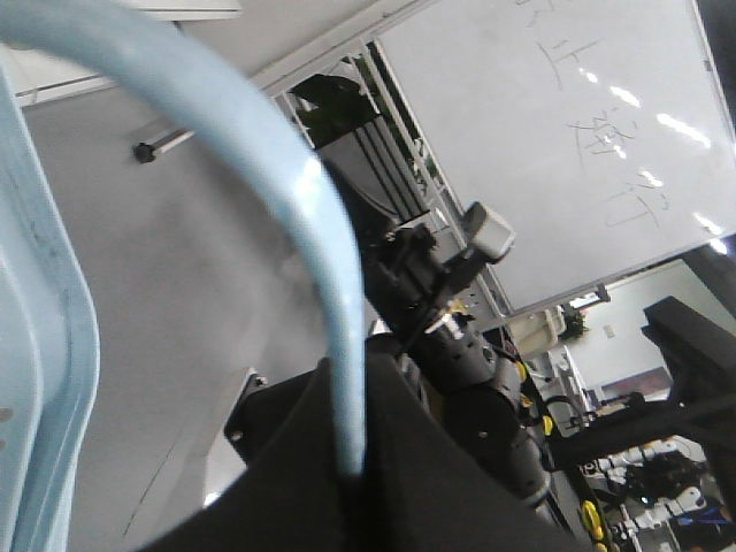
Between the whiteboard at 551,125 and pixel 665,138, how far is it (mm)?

I get 370 millimetres.

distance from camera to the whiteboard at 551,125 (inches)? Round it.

Roughly 75 inches from the viewpoint.

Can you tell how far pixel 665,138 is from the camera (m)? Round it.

Somewhere near 1.89 metres.

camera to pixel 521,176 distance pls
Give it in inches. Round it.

About 78 inches from the camera.

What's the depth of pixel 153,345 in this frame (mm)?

The camera is 1541 millimetres from pixel 153,345.

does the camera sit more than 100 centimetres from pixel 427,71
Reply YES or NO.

YES.

